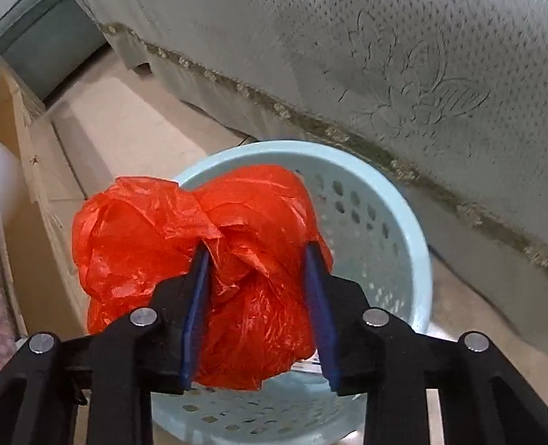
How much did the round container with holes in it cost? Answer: Can't tell from the photo.
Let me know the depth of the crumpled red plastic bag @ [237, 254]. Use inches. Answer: Around 4.4 in.
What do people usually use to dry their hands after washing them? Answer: A towel.
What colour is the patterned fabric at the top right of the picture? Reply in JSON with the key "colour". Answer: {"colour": "grey"}
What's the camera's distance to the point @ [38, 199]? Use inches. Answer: About 15.5 in from the camera.
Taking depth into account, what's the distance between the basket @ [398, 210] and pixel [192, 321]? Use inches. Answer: Best guess: 7.9 in.
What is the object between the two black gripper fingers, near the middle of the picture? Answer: It is a crumpled plastic bag.
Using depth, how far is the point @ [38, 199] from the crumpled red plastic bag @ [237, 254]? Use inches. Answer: I'd say 16.6 in.
